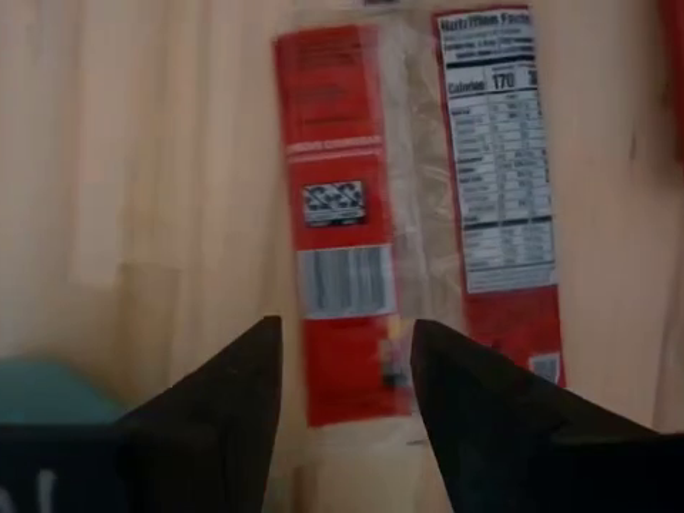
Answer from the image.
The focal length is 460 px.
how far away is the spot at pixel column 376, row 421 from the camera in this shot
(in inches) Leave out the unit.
7.5
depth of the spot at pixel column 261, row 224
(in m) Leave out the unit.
0.190
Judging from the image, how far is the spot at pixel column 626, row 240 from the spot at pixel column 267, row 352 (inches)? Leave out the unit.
6.6
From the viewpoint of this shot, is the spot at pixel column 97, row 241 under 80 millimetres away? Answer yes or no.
no
